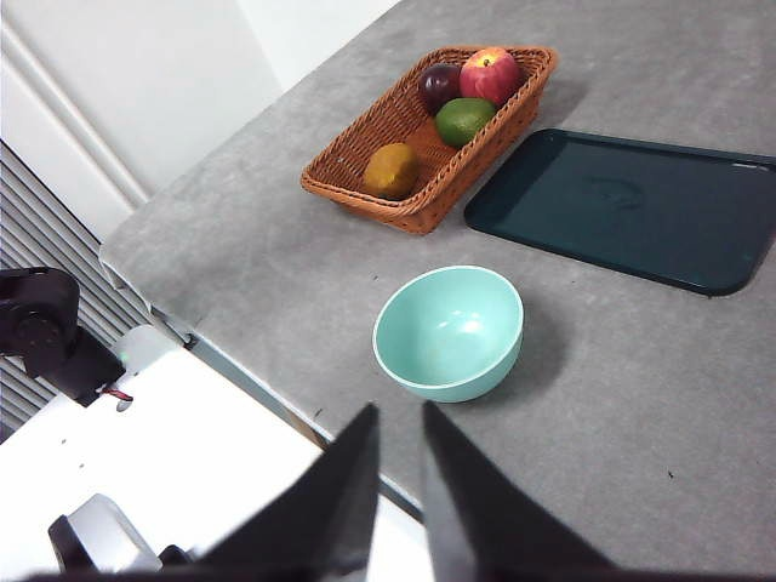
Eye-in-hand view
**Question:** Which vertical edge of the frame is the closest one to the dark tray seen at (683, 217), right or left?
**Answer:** right

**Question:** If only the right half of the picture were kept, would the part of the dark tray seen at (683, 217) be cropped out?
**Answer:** no

